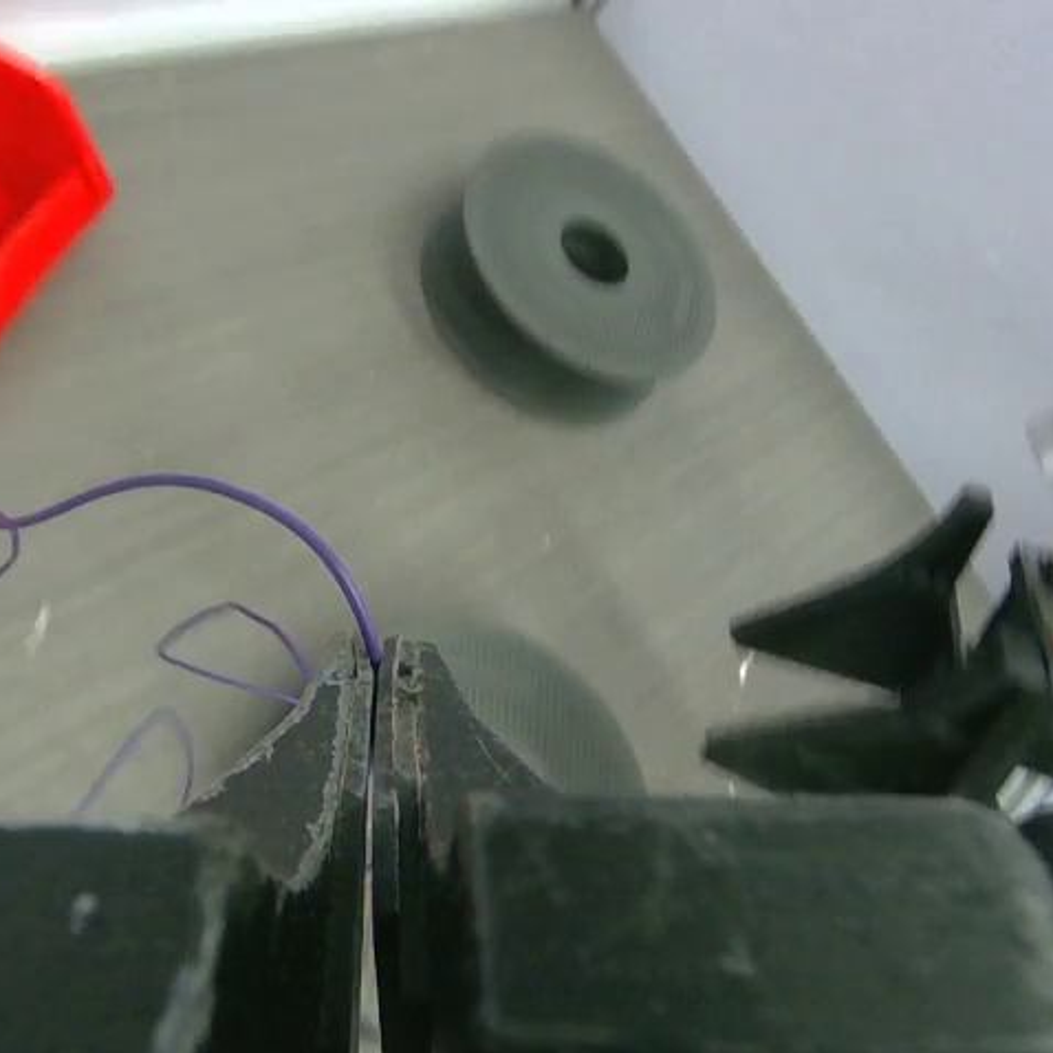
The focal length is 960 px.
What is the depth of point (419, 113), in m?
0.721
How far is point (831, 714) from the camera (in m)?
0.347
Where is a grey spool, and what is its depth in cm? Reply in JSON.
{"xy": [565, 269], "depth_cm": 61.9}
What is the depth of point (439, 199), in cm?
69.4
